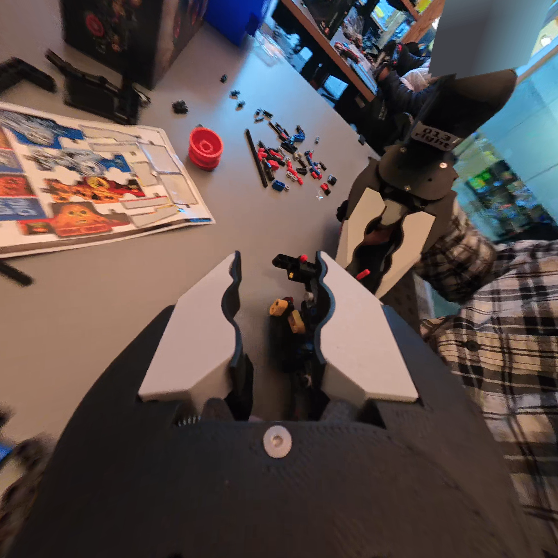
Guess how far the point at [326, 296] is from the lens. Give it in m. 0.100 m
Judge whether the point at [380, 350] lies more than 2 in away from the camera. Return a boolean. true
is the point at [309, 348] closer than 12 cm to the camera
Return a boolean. false
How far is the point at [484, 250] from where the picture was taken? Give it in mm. 353 mm
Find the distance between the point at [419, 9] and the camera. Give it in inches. 74.0 in
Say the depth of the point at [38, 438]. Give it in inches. 4.1 in
